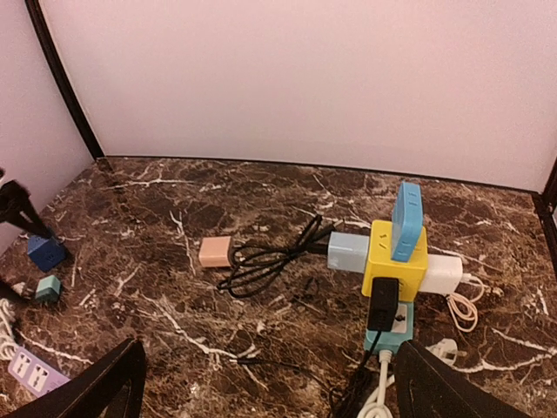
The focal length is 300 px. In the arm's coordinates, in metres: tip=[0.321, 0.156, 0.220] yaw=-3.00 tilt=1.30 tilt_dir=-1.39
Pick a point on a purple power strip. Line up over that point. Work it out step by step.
Purple power strip: at (33, 374)
Going straight down, the gripper lands: below the picture
Gap right in the picture: about -0.362 m
Gap up in the picture: about 0.024 m
Picture right, in the arm's axes = (cos(yaw), sin(yaw)) = (cos(-3.00), sin(-3.00)) = (-0.990, -0.141)
Picture up, in the arm's axes = (-sin(yaw), cos(yaw)) = (0.141, -0.990)
Move = gap right * picture right + gap up * picture up = -0.362 * (-0.990, -0.141) + 0.024 * (0.141, -0.990) = (0.362, 0.027) m
Target = tip + move = (0.321, 0.156) + (0.362, 0.027) = (0.683, 0.183) m
Distance to move = sqrt(0.362^2 + 0.027^2) = 0.363 m
Already lined up (within 0.02 m)? 0.363 >= 0.02, so no
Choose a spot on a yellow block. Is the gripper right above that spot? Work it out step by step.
Yellow block: at (379, 266)
Going straight down, the gripper lands: below the picture
Gap right in the picture: about 0.082 m
Gap up in the picture: about 0.127 m
Picture right, in the arm's axes = (cos(yaw), sin(yaw)) = (cos(-3.00), sin(-3.00)) = (-0.990, -0.141)
Picture up, in the arm's axes = (-sin(yaw), cos(yaw)) = (0.141, -0.990)
Move = gap right * picture right + gap up * picture up = 0.082 * (-0.990, -0.141) + 0.127 * (0.141, -0.990) = (-0.063, -0.137) m
Target = tip + move = (0.321, 0.156) + (-0.063, -0.137) = (0.258, 0.019) m
Distance to move = sqrt((-0.063)^2 + (-0.137)^2) = 0.151 m
Lined up (within 0.02 m)? 0.151 >= 0.02, so no
